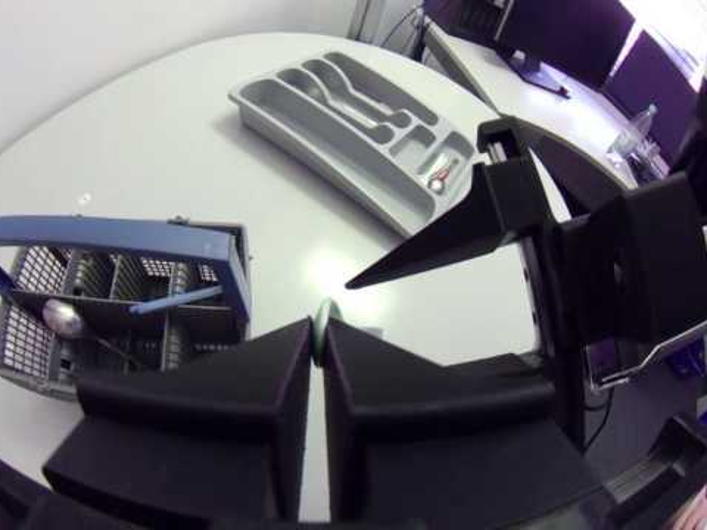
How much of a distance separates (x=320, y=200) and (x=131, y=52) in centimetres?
52.8

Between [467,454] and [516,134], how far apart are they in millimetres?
139

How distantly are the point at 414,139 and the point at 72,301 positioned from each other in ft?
1.774

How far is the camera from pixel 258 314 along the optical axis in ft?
1.149

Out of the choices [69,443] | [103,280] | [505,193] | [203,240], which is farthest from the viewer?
[103,280]

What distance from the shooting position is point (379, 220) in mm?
458

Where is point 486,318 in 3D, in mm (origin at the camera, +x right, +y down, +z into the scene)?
(184, 75, 430)

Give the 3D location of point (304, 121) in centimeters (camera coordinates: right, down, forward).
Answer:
(-7.6, -23.0, 49.6)

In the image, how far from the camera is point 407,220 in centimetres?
47.0

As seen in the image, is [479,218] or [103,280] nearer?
[479,218]

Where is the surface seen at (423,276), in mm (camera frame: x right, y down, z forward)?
(92, 15, 433)

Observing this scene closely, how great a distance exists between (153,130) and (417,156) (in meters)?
0.436

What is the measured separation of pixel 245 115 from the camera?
0.456m

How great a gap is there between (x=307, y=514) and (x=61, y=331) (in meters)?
0.279

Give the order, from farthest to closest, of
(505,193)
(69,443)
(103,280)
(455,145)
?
(455,145), (103,280), (505,193), (69,443)

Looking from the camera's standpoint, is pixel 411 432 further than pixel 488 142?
No

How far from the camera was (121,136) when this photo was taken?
1.332 feet

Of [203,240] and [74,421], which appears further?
[74,421]

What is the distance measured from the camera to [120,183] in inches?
14.58

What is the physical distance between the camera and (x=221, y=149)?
1.457 ft

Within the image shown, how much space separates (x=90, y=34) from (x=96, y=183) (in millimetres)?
325

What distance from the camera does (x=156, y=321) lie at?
9.26 inches

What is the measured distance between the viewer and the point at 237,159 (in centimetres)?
44.3
